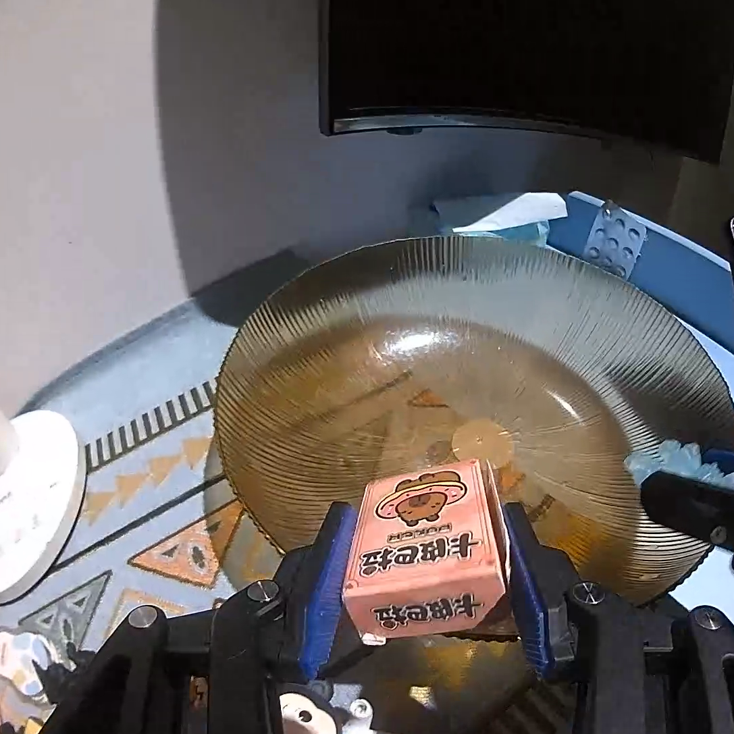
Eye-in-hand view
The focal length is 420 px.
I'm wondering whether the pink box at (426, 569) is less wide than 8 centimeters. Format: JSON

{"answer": true}

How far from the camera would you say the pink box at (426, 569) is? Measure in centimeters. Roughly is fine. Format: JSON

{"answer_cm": 9}

